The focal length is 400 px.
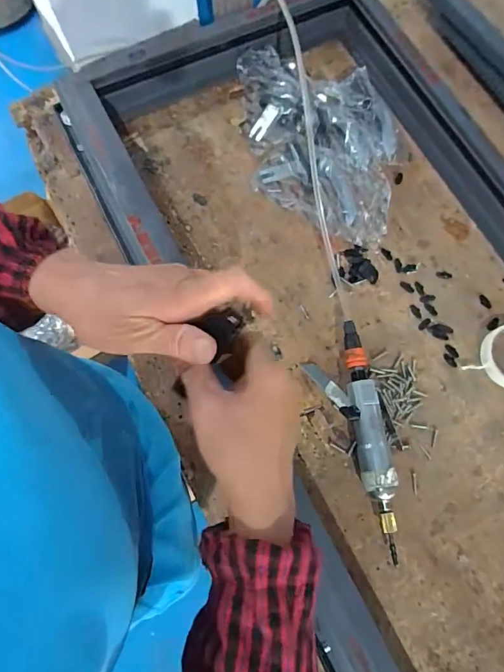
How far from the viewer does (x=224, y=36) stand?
0.666 m

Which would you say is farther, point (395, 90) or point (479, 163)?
point (395, 90)

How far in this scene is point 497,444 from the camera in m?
0.514

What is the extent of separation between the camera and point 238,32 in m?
0.662

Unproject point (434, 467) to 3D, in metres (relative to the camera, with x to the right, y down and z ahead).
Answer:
(0.235, 0.170, 0.507)

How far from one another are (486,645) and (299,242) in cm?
56.1

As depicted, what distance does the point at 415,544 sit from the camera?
18.94 inches

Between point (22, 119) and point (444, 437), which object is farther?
point (22, 119)

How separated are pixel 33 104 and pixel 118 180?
0.277 m

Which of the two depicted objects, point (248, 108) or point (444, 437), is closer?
point (444, 437)

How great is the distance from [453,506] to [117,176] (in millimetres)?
619

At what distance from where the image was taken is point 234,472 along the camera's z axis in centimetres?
25.0

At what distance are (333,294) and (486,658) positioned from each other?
18.70 inches

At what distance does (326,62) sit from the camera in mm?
719

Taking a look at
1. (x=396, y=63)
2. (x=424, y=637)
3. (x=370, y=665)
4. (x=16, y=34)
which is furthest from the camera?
(x=16, y=34)

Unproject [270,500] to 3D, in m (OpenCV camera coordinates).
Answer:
(0.011, 0.102, 0.246)

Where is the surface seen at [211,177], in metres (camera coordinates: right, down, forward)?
(-0.063, -0.246, 0.638)

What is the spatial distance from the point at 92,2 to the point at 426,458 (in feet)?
5.670

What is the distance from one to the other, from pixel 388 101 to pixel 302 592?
738 millimetres

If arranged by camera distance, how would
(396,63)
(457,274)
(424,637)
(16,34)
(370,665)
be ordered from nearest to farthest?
(370,665) → (424,637) → (457,274) → (396,63) → (16,34)

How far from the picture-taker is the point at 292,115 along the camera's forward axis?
2.036 ft

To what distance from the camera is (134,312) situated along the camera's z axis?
267 millimetres

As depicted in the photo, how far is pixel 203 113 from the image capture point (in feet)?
2.230
